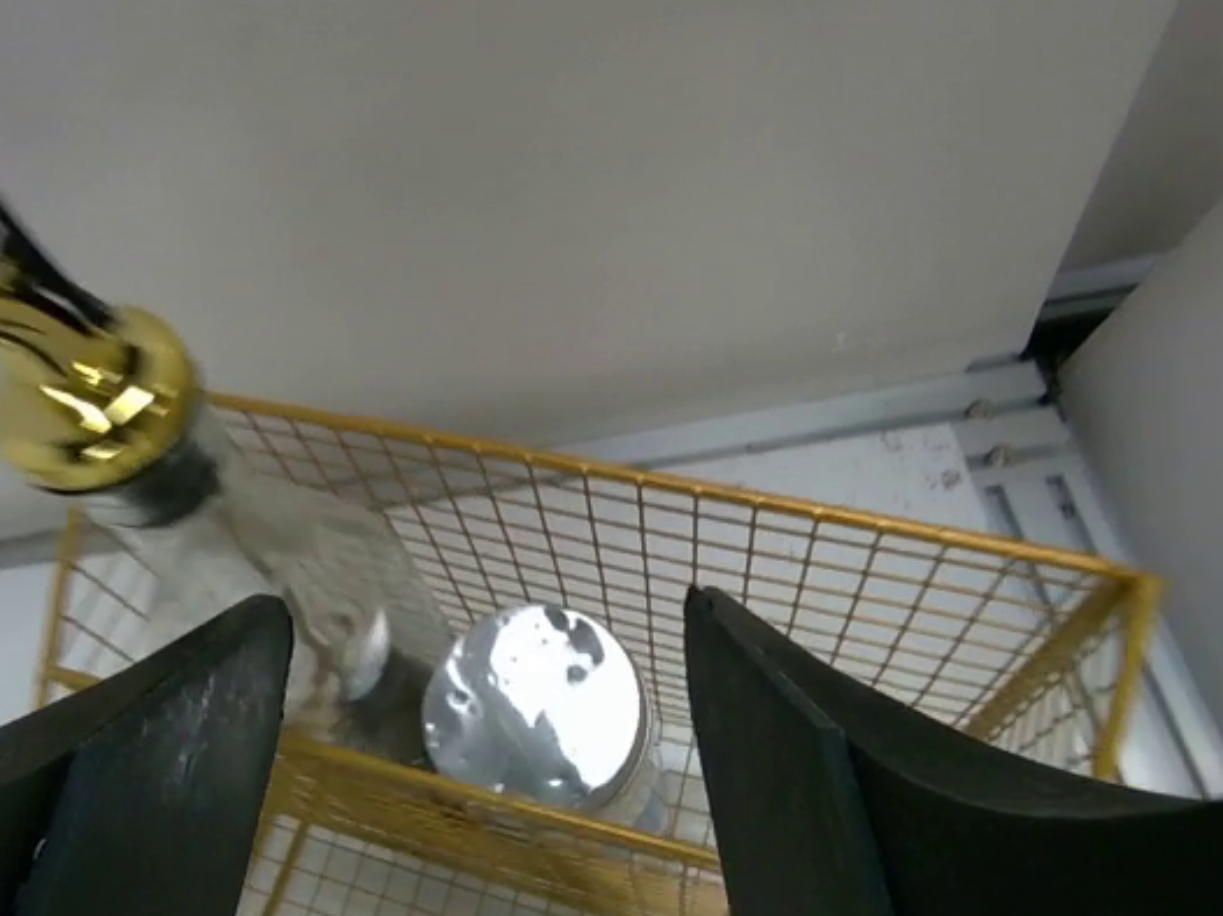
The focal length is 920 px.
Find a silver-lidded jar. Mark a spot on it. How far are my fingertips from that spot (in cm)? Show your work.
Where the fingertips would meet: pixel (486, 611), depth ≈ 14.9 cm
Silver-lidded jar: pixel (538, 712), depth ≈ 23.8 cm
Ahead = object depth − fingertip depth = 23.8 − 14.9 = 8.9 cm
Right of the fingertips ≈ 1.0 cm
Down from the fingertips ≈ 3.8 cm
Distance = √(ahead² + right² + down²) = √(8.9² + 1.0² + 3.8²) = 9.7 cm
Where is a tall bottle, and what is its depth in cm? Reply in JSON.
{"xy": [103, 421], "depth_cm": 15.1}
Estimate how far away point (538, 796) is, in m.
0.228
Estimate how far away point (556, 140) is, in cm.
36.2
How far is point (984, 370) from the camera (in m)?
0.510
